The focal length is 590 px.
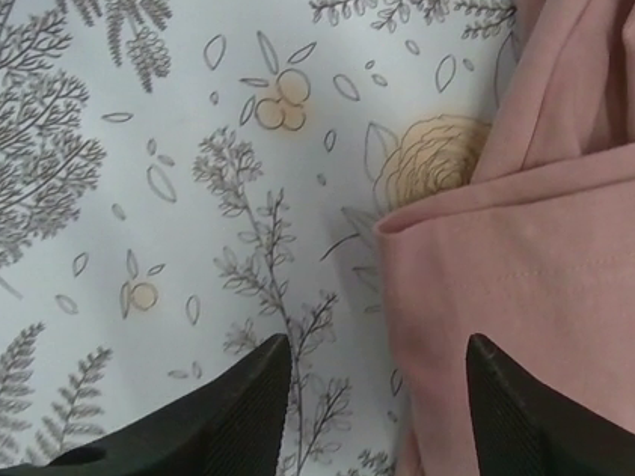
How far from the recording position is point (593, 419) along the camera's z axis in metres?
0.086

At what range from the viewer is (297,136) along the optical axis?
0.546ft

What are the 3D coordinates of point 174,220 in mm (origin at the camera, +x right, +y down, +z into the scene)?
(-39, -5, 170)

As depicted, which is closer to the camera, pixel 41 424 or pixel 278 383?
pixel 278 383

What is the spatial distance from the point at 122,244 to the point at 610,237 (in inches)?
5.20

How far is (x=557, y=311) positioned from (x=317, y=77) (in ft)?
0.299

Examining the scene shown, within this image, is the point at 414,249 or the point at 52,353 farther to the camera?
the point at 52,353

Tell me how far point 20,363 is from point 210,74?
98 millimetres

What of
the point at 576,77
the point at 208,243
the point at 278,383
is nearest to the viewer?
the point at 278,383

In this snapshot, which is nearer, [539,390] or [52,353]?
[539,390]

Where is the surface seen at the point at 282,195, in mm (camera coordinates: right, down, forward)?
(-9, -12, 168)

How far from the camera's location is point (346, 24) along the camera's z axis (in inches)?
6.43

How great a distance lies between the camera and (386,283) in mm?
155

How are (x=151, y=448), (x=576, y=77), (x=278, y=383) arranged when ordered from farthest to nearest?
(x=576, y=77)
(x=278, y=383)
(x=151, y=448)

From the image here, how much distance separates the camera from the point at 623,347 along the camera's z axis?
0.153 meters

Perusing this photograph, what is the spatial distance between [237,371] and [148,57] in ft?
0.306

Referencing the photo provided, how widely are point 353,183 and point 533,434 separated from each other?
0.327 feet

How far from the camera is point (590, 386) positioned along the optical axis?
155 mm

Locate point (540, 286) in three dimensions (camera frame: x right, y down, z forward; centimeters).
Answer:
(6.0, 1.3, 15.3)

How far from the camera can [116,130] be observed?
0.550 feet

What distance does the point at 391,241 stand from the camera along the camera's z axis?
0.153 meters

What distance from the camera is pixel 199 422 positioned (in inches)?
3.52

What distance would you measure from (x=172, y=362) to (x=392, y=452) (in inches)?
2.77
